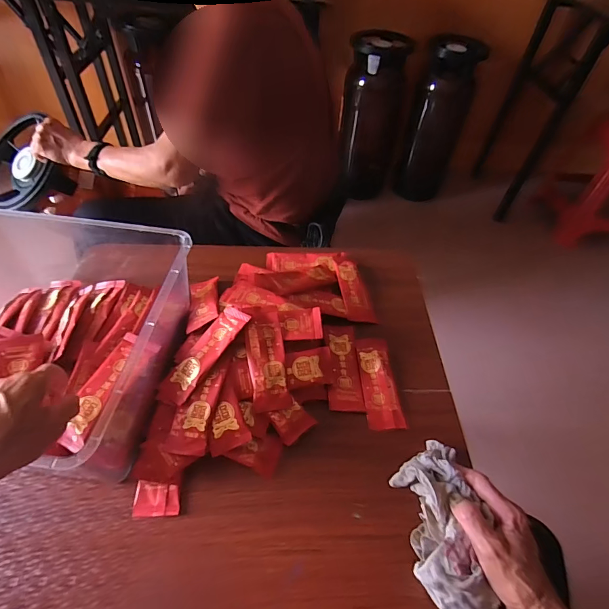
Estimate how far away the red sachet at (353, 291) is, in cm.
61.7
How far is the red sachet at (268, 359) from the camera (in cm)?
48.3
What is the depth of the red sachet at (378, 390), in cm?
52.1
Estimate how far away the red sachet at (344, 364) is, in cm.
53.1
